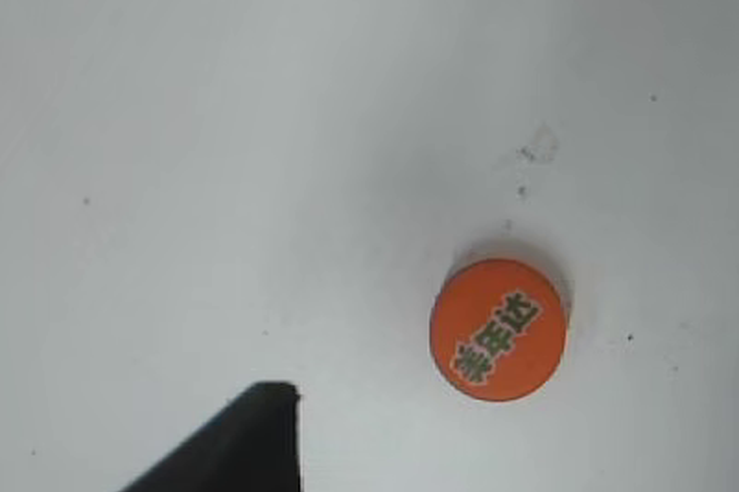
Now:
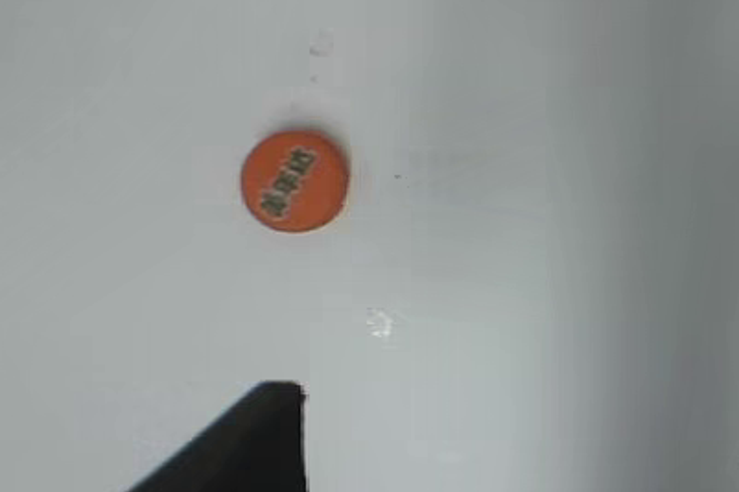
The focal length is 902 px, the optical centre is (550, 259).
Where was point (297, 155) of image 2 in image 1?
[515, 304]
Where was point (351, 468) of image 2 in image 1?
out of view
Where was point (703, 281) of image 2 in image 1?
out of view
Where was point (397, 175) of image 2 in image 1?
[629, 337]
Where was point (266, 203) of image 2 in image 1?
[463, 360]
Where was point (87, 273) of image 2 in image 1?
[195, 399]
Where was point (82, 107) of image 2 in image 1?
[225, 183]
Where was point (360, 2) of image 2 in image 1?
[627, 104]
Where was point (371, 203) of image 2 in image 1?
[587, 368]
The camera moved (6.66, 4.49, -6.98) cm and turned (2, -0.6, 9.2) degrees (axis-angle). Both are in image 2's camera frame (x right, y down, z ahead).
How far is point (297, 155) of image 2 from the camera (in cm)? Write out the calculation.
In image 1: (515, 304)
Lens distortion: small
Corrected for the turn = (515, 304) rotated by (-2, 0.6, -9.2) degrees = (535, 340)
Shift in x = 535 - 297 = 238 px
Pixels from centre = 535 - 550 = -15 px
Depth = (focal length · move right - pixels from centre · move ahead) / shift = (902 · 6.66 - (-15) · (-6.98)) / 238 = (6007.32 - 104.7) / 238 = 5902.62 / 238 = 24.8 cm
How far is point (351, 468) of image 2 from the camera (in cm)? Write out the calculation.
In image 1: out of view, so can't triangulate
Depth ≈ 27.5 cm
